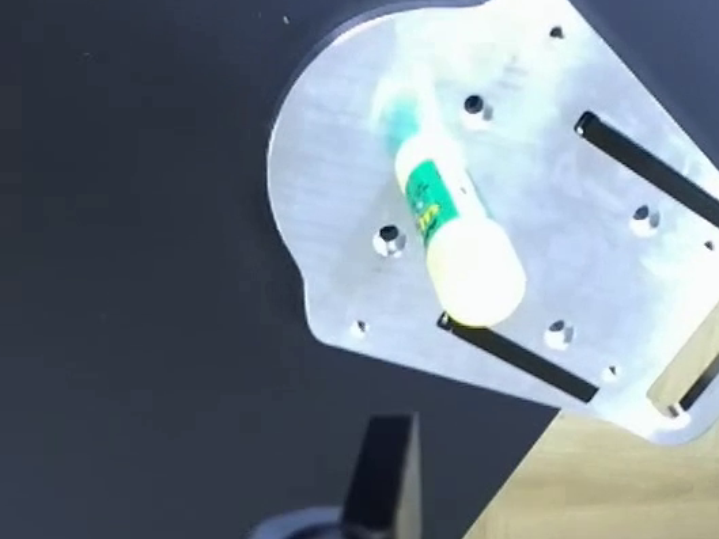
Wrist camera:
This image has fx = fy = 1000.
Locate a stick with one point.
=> x=450, y=227
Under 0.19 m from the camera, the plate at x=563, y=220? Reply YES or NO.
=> NO
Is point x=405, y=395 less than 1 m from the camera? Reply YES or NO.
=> YES
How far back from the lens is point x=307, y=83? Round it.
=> Approximately 0.43 m.
